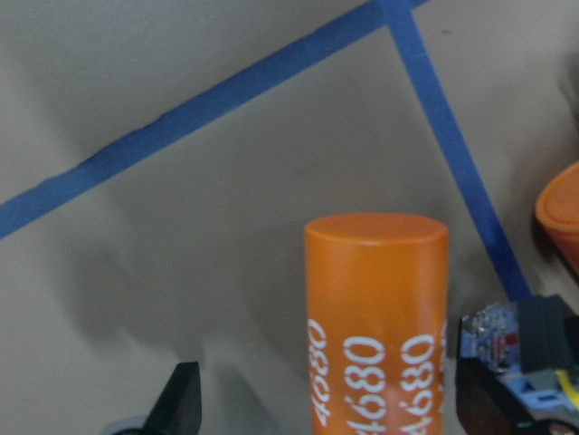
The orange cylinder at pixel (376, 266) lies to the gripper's right.
